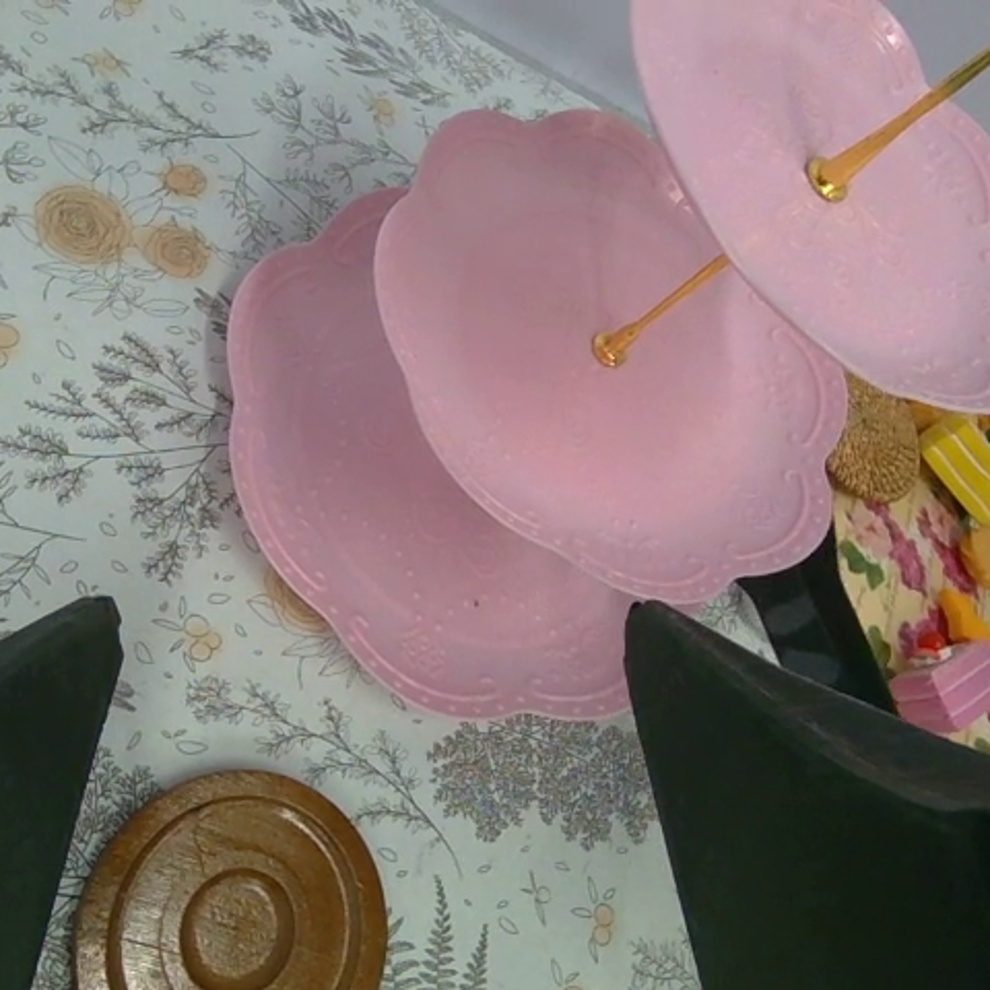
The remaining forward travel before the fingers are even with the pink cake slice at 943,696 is 0.142 m.
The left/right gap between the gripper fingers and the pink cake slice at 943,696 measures 0.299 m to the right.
